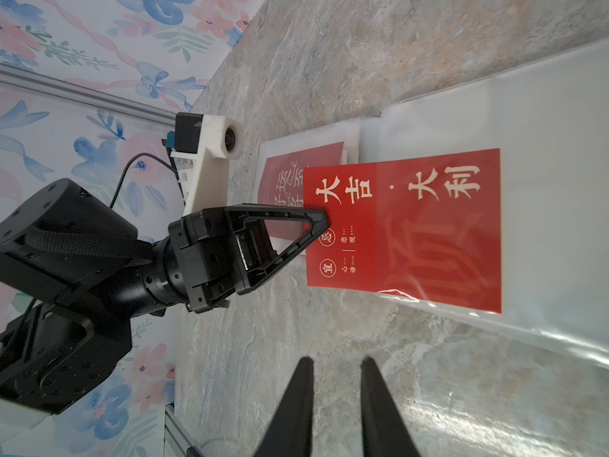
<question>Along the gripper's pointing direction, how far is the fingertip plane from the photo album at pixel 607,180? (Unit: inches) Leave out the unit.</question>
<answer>2.8</answer>
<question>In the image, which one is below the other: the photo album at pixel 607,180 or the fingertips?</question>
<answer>the fingertips</answer>
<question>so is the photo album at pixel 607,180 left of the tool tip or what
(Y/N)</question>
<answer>N</answer>
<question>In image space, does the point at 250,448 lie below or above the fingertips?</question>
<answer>below</answer>
